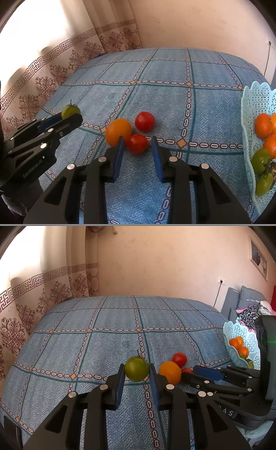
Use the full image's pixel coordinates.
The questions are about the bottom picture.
The distance between the camera and the bed @ (96, 347) comes out to 20.9 centimeters.
From where the picture was taken, the spot at pixel (94, 257) is about 72.2 centimeters away.
The spot at pixel (147, 401) is at a depth of 13.9 centimeters.
